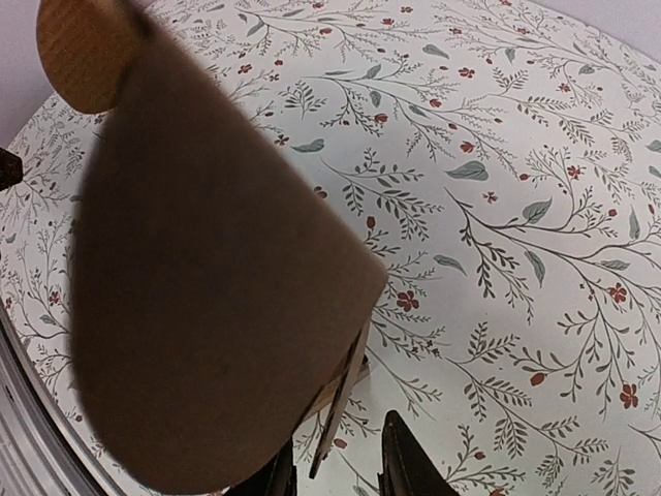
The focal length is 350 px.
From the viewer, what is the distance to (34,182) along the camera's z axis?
346 millimetres

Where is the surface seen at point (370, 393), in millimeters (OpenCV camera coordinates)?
(23, 90, 203)

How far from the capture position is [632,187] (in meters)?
0.228

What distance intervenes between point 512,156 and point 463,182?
0.054m

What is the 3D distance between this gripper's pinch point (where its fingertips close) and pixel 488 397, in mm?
142

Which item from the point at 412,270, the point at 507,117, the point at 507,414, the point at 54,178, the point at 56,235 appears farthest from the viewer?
the point at 54,178

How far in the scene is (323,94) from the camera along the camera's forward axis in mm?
312

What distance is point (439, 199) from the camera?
24.9 centimetres

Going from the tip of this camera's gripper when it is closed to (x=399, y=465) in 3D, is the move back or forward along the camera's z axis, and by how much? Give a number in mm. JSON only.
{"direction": "back", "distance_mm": 27}

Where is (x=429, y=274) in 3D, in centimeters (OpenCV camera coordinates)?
(6.5, 1.9, 22.8)

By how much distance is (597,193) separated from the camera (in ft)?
0.760

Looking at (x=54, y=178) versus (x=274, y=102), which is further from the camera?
(x=54, y=178)

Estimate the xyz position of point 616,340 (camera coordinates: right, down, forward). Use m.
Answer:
(0.200, 0.067, 0.186)

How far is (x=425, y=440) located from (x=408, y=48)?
0.359 meters

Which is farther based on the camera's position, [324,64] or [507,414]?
[324,64]

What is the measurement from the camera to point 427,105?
0.290 m

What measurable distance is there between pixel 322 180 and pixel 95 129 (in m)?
0.319

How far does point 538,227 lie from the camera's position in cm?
22.9

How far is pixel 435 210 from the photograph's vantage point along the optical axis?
0.247 metres

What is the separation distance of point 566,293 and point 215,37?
19.05 inches

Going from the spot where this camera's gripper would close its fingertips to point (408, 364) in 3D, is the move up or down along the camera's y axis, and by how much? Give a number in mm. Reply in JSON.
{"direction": "down", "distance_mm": 21}

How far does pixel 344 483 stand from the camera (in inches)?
7.12

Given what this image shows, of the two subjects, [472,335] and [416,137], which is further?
[416,137]

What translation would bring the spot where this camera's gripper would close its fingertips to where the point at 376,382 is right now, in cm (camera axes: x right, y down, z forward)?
(2.6, 3.2, 11.2)

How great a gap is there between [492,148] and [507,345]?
0.518 feet

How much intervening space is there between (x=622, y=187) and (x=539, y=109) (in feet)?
0.347

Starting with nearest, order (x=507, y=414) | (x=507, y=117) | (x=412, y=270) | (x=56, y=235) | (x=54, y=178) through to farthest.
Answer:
(x=507, y=414), (x=412, y=270), (x=507, y=117), (x=56, y=235), (x=54, y=178)
